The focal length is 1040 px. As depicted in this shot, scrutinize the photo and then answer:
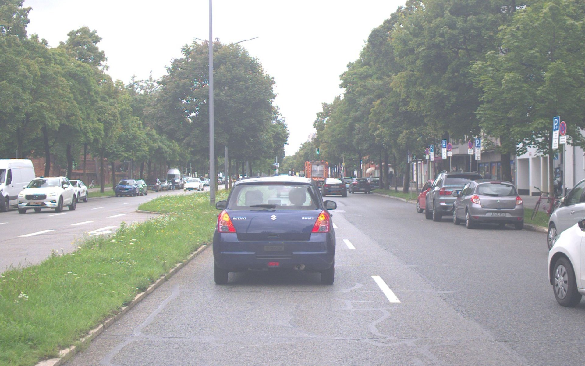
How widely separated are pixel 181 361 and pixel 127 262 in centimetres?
647

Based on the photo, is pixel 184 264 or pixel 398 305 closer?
pixel 398 305

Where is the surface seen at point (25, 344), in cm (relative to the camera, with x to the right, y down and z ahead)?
(-208, 129, 820)

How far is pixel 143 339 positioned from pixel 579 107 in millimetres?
25253

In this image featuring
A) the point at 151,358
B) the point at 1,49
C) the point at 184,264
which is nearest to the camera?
the point at 151,358

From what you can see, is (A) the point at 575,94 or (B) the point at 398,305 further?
(A) the point at 575,94

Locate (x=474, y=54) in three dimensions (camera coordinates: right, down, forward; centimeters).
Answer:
(785, -530, 4458)

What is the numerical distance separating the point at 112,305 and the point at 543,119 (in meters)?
25.4

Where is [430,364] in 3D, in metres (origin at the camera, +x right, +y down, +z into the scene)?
(1.14, 1.49, 8.46)

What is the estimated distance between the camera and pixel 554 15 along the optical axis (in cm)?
3245

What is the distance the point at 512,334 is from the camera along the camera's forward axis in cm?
1025

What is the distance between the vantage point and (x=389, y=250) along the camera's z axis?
21.9m

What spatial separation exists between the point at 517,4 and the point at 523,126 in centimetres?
626

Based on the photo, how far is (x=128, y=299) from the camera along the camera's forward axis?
11.4m

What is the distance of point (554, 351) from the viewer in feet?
30.5

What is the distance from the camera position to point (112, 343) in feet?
31.2

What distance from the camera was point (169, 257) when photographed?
52.9 ft

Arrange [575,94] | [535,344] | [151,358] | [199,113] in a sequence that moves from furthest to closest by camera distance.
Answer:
[199,113]
[575,94]
[535,344]
[151,358]

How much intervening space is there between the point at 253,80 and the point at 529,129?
25.4 m

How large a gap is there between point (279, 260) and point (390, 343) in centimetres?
411

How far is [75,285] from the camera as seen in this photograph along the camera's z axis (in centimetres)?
1120

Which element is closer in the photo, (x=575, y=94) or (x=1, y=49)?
(x=575, y=94)

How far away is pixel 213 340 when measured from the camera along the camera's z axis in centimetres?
984
